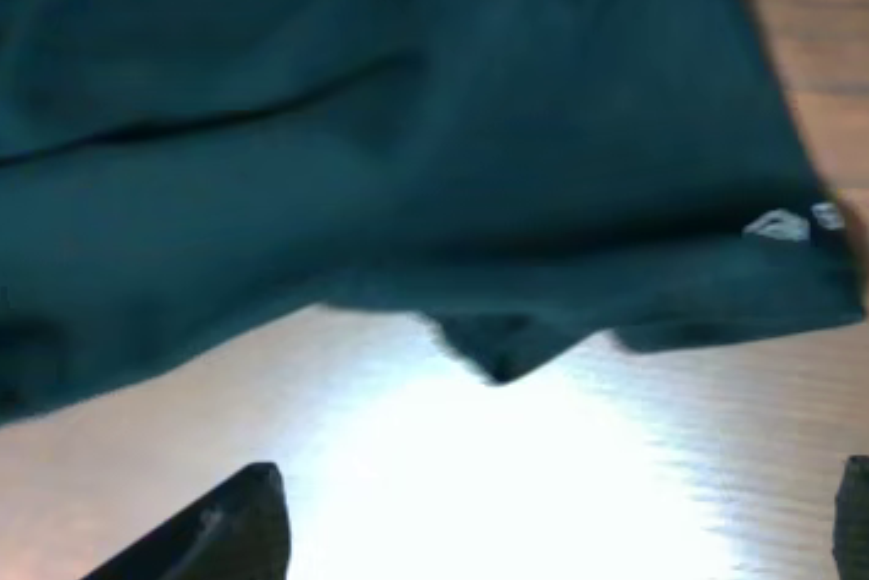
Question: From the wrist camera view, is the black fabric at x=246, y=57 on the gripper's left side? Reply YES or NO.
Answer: YES.

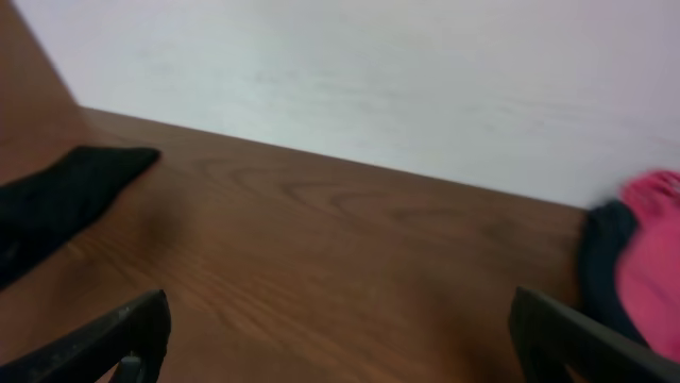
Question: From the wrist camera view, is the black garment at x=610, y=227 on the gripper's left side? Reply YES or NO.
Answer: NO.

